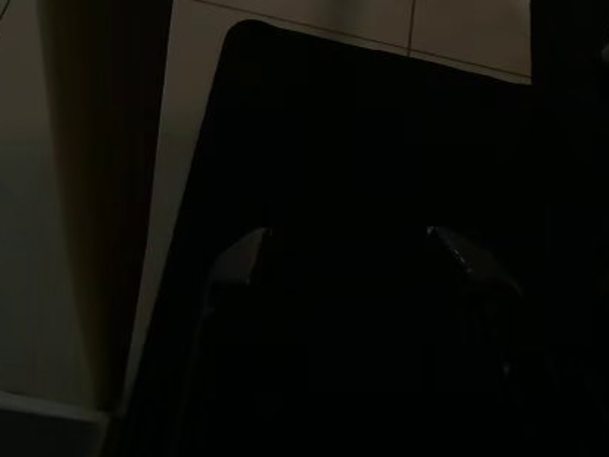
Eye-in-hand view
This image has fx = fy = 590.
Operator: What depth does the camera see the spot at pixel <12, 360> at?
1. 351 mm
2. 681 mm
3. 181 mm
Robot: 2. 681 mm
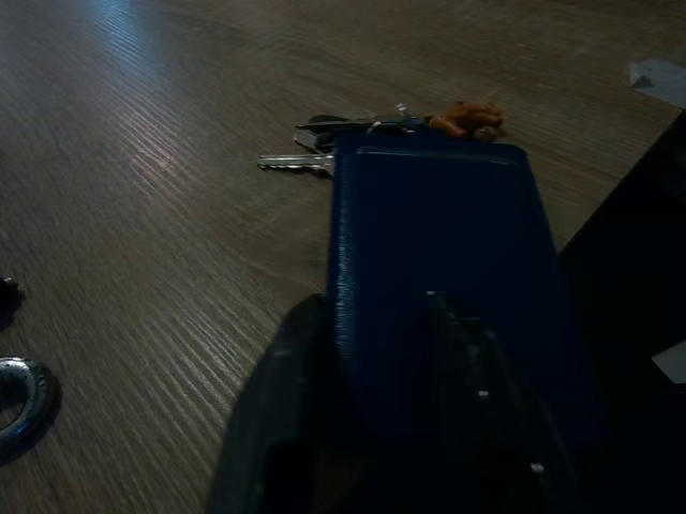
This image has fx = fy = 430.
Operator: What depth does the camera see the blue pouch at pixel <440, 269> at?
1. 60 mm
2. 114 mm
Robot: 2. 114 mm
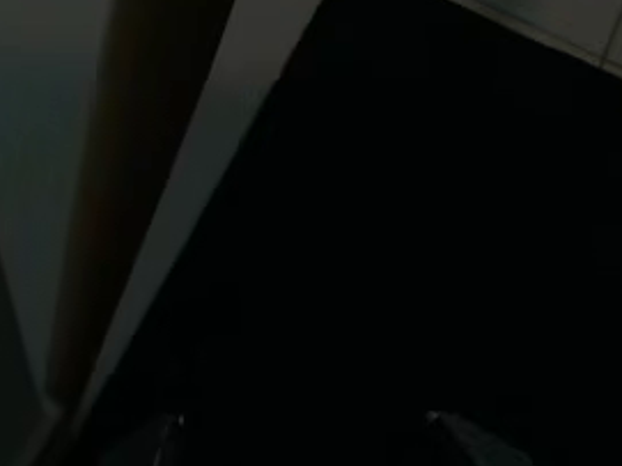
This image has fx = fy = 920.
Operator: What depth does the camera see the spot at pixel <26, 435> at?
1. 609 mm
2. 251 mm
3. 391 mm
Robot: 1. 609 mm
